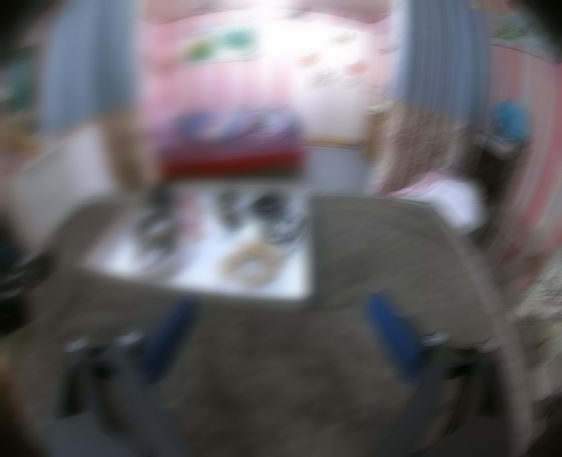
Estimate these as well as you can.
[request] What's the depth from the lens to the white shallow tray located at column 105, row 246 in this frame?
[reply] approx. 0.9 feet
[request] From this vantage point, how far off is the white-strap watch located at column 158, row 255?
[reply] approx. 1.0 feet
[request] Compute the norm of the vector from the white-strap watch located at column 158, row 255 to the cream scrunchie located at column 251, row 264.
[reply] approx. 0.5 feet
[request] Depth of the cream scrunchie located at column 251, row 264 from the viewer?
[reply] approx. 1.0 feet
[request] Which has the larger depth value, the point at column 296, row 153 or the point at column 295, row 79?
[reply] the point at column 295, row 79
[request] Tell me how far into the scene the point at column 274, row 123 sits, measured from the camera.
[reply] approx. 6.8 feet
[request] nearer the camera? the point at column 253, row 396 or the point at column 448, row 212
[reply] the point at column 253, row 396
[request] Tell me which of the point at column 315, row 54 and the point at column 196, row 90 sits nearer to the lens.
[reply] the point at column 315, row 54
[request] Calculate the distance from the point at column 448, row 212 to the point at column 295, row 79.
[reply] approx. 9.7 feet
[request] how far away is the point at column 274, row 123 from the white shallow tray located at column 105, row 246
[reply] approx. 7.0 feet
